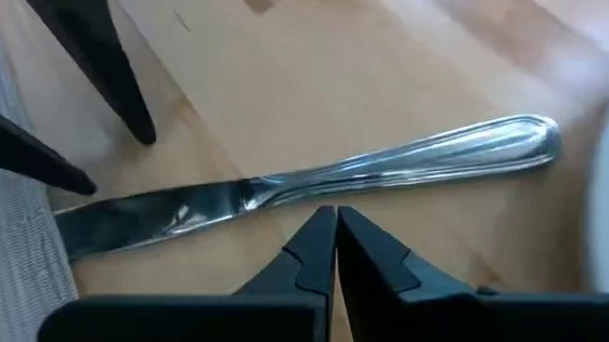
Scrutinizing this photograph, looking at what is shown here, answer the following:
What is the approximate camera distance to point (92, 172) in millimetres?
158

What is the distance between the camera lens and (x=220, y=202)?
0.469ft

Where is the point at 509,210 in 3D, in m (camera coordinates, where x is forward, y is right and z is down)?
(0.131, 0.078, 0.015)

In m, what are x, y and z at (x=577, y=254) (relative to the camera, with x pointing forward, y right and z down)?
(0.122, 0.097, 0.030)

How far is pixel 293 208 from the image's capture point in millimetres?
142

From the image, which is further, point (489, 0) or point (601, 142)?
point (489, 0)

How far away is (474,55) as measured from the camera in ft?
0.523

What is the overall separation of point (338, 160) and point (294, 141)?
0.86 inches

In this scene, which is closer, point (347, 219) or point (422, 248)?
point (347, 219)

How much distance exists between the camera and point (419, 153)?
140 millimetres

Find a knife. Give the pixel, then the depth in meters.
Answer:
(323, 182), 0.141 meters

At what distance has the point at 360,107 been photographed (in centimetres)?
15.6

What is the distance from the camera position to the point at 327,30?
6.86 inches

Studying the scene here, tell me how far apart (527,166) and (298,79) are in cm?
10.3

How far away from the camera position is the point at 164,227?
0.143 metres

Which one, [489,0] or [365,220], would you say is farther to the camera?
[489,0]

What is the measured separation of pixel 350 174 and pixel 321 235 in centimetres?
6.2

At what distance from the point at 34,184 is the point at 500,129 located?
0.201 metres
